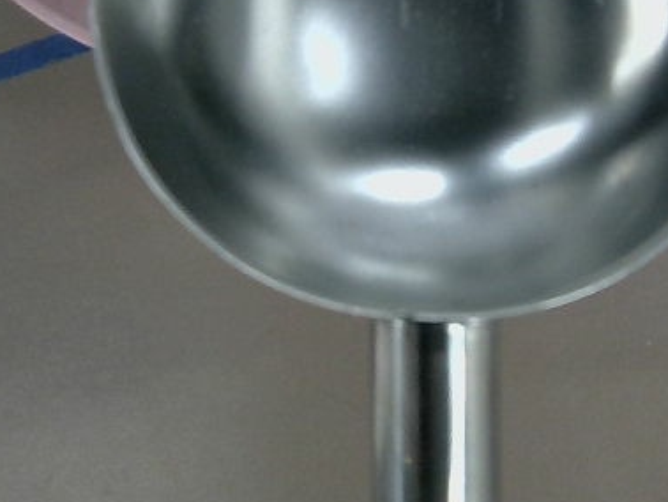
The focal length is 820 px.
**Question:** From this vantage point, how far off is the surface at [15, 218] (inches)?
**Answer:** Its depth is about 12.3 inches.

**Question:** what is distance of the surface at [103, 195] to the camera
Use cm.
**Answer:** The depth is 30.5 centimetres.

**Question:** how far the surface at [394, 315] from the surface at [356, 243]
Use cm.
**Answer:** Approximately 3.4 centimetres.

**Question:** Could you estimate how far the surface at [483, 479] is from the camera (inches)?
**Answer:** Roughly 4.6 inches from the viewpoint.

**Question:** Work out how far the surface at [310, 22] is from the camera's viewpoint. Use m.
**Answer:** That's 0.163 metres.

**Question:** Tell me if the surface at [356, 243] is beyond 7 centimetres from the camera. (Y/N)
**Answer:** Y

